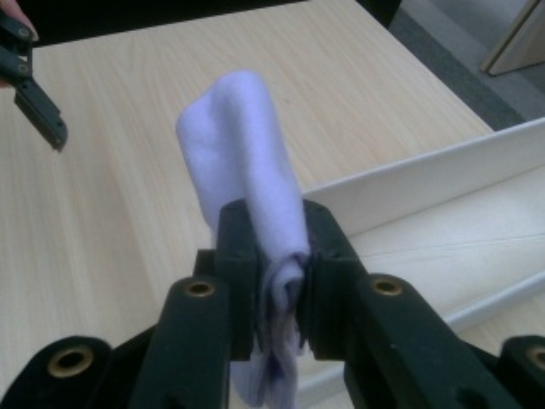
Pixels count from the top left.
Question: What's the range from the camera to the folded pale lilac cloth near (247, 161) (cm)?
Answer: 9.5 centimeters

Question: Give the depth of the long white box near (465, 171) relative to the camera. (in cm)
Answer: 31.7 centimeters

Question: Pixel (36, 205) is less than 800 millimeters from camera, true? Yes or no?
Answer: yes

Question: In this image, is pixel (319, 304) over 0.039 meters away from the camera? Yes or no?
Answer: yes

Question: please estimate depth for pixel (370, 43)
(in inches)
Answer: 19.9 inches

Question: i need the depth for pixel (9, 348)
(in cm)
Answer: 24.5 centimeters

